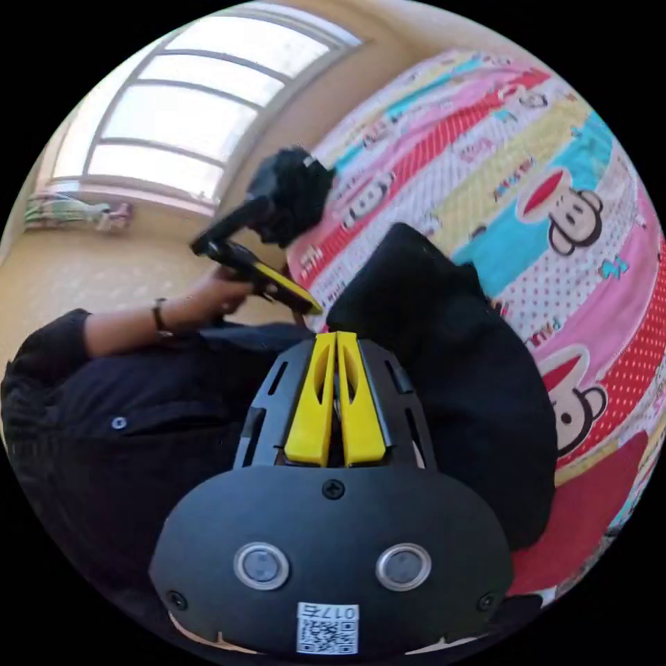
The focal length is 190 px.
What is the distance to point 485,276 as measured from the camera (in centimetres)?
23.7

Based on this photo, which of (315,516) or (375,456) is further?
(375,456)

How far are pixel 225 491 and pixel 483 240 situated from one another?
0.399m

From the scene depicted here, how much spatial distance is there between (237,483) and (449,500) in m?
0.061

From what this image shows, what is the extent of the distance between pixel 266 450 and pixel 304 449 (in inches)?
0.53

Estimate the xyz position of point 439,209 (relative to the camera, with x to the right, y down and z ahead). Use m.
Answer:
(0.206, -0.252, 0.291)

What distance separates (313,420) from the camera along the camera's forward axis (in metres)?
0.070

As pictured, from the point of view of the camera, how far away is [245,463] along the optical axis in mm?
56

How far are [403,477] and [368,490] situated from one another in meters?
0.011

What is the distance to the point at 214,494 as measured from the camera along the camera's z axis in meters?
0.040

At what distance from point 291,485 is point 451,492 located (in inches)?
1.84

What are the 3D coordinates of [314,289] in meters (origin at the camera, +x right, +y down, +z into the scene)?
(-0.050, -0.141, 0.522)

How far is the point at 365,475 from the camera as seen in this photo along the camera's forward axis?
1.86 inches

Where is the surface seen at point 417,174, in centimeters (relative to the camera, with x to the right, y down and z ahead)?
(19.4, -38.1, 32.3)

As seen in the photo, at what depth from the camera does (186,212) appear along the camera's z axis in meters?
0.962

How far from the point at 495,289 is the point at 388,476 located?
0.314 metres

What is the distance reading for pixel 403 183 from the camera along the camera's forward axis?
349 millimetres

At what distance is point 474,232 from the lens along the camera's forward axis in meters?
0.247

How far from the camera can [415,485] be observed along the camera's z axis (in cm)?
4.3
